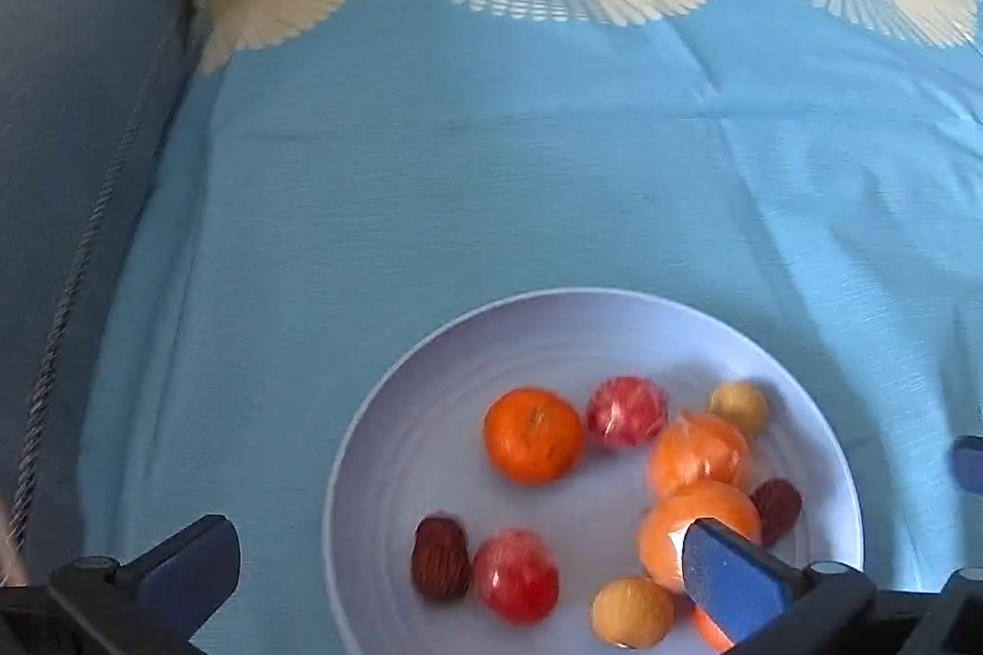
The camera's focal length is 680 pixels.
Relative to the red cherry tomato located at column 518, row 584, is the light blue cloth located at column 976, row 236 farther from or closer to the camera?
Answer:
farther
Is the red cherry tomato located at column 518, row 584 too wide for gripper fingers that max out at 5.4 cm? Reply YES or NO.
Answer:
NO
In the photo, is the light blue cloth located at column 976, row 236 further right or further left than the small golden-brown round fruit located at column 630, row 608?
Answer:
right
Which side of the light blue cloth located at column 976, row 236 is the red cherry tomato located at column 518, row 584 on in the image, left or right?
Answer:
left
